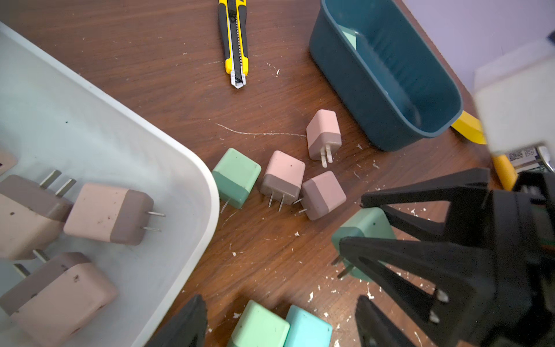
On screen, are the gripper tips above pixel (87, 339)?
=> yes
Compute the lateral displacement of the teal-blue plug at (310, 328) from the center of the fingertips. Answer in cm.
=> right 3 centimetres
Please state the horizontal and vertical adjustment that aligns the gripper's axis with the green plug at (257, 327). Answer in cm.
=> left 2 centimetres, then down 8 centimetres
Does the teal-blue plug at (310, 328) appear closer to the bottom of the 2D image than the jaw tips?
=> yes
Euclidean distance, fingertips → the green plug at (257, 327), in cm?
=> 9 centimetres
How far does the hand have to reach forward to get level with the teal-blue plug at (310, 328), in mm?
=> 41 millimetres
